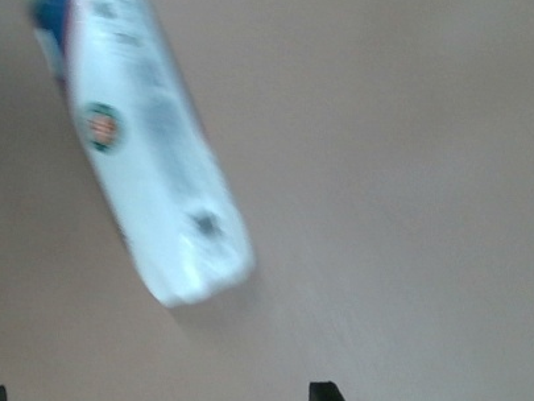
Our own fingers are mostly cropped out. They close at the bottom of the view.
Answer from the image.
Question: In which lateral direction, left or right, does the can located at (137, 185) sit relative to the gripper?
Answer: Left

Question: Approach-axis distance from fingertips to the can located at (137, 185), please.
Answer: Around 171 millimetres

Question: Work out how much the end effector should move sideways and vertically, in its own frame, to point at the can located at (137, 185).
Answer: 23 millimetres left and 53 millimetres up

